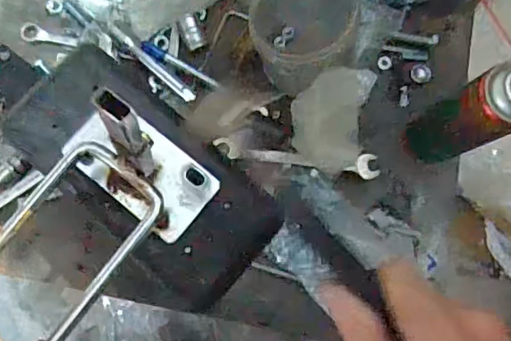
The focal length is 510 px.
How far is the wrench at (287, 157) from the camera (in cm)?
51.4
